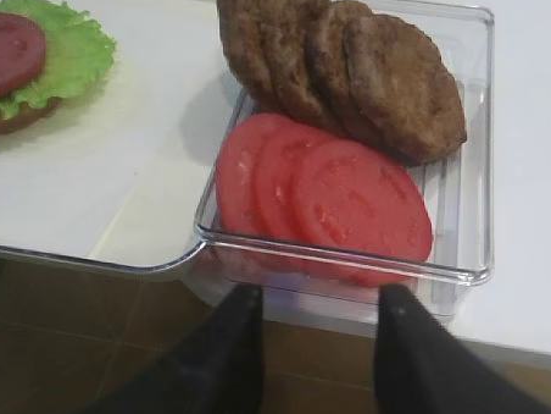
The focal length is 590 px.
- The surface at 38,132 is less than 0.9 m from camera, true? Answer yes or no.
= yes
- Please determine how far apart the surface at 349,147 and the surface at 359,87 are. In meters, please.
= 0.031
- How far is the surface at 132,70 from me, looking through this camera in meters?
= 0.400
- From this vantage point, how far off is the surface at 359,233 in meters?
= 0.276
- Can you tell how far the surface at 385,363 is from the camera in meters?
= 0.105
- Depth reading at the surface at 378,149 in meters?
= 0.322
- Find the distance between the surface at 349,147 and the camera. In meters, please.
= 0.308
